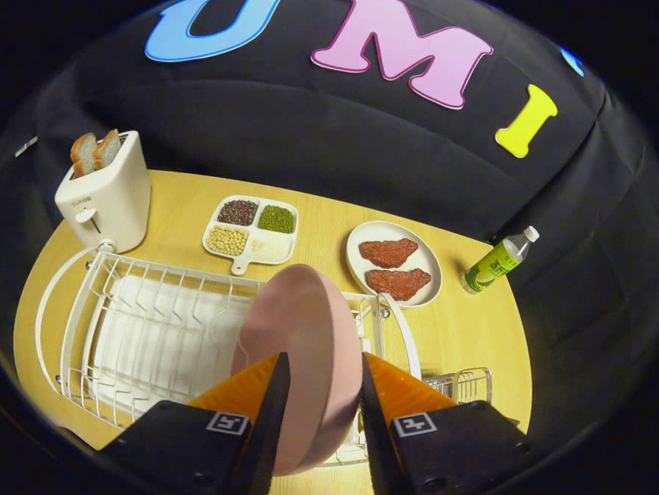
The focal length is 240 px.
If you stretched a string from the wooden table near (323,213) straight to the green bottle near (499,260), how long would it be?
=> 0.381 metres.
If you stretched a string from the divided white tray near (251,231) straight to the cream oval plate near (425,261), how long would it be?
=> 0.352 metres.
If you stretched a string from point (367,80) straight to point (229,251), how long would it be?
=> 0.463 metres.
If you stretched a string from point (391,220) straight to point (283,101), how long would it be?
=> 0.393 metres.
If you stretched a string from point (367,142) straight to point (383,186), how long would it be?
=> 0.154 metres.
Let me know whether the cream oval plate near (425,261) is farther from the camera than 0.4 metres.
=> Yes.
